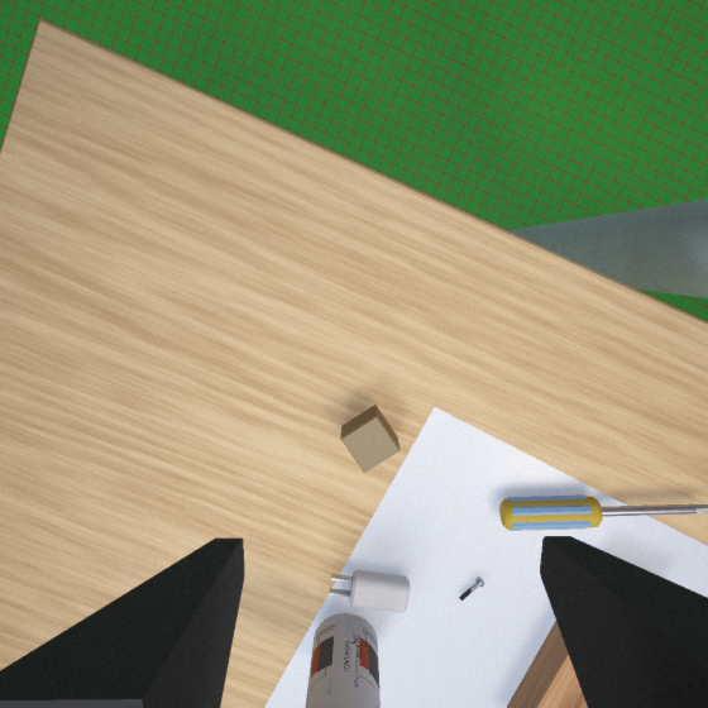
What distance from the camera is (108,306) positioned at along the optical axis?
402 millimetres

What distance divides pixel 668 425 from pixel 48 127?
19.85 inches

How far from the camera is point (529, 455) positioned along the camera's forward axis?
0.419m

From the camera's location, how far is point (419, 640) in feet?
1.474

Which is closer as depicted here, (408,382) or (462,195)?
(408,382)

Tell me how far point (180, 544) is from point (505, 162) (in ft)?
3.302

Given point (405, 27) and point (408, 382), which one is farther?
point (405, 27)

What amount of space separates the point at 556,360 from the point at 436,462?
11.9 centimetres

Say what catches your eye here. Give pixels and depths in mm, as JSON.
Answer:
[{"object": "screwdriver", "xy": [575, 512], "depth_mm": 402}, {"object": "plug", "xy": [374, 591], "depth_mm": 419}, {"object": "can", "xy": [344, 664], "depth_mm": 386}, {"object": "bolt", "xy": [473, 588], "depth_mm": 434}, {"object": "block", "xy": [369, 439], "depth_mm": 386}]

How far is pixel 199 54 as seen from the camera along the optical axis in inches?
43.60

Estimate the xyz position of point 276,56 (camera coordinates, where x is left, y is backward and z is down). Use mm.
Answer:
(159, -1106, -610)

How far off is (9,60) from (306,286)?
1.131 metres

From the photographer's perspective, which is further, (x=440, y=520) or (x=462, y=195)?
(x=462, y=195)

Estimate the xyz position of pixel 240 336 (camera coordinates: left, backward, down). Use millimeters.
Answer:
(85, -405, -13)

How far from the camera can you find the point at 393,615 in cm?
44.5

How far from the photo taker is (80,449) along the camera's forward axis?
16.66 inches

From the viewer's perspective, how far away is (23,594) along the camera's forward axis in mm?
447

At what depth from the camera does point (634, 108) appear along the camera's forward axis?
111.5cm
